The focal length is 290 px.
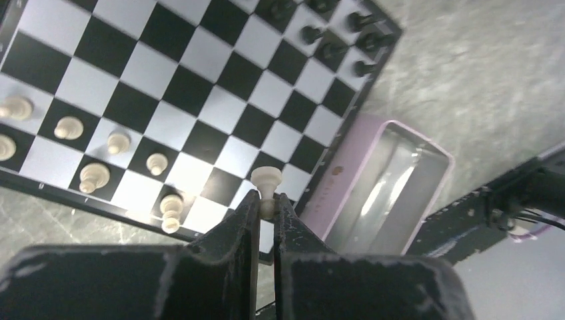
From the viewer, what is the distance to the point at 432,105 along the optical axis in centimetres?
34.8

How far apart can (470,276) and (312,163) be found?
0.389m

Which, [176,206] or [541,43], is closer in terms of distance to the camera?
[176,206]

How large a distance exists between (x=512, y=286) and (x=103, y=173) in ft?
2.254

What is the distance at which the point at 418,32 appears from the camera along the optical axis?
31.2cm

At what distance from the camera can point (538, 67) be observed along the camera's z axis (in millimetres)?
395

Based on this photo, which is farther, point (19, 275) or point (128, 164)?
point (128, 164)

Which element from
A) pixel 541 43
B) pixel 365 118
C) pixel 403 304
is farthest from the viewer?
pixel 541 43

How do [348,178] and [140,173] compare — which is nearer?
[140,173]

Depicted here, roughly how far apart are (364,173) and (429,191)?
7.6 centimetres

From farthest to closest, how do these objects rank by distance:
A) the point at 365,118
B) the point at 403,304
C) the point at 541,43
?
the point at 541,43 → the point at 365,118 → the point at 403,304

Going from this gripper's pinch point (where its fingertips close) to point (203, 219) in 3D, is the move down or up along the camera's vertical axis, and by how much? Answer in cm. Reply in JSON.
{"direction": "down", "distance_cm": 3.6}

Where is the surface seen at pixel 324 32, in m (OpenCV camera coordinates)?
(0.038, -0.116, 0.258)

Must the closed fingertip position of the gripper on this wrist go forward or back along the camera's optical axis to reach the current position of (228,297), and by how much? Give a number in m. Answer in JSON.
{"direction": "back", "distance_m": 0.098}

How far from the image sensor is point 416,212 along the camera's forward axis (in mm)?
333

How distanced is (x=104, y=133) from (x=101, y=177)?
0.034 meters

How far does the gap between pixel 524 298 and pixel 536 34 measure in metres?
0.497

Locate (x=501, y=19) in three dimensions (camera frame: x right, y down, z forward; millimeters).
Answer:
(269, -174, 348)

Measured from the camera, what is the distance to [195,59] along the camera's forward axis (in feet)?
0.747

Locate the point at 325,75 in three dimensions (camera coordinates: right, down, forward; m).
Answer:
(0.041, -0.081, 0.270)

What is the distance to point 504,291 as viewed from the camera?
0.529 metres

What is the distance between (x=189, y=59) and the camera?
22.6 centimetres

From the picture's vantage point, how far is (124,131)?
22.5cm

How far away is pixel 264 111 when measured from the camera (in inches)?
10.23

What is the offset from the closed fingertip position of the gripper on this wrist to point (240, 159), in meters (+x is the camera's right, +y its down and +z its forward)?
(-0.032, -0.020, 0.116)

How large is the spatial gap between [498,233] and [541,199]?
8.2 centimetres

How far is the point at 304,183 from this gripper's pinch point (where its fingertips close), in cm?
15.1
